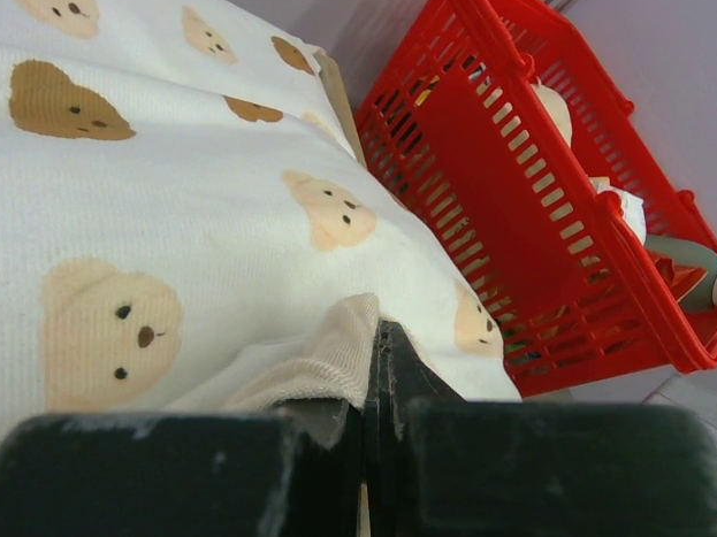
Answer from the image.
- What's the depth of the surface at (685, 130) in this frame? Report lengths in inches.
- About 24 inches from the camera.
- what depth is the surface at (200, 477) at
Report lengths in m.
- The surface at (200, 477) sits about 0.03 meters away.
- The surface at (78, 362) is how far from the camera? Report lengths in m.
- Maybe 0.12 meters.
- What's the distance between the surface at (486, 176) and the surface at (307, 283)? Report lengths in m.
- Estimated: 0.36 meters.
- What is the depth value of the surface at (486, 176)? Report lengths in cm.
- It's roughly 48 centimeters from the lens.
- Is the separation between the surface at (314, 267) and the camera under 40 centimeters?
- Yes
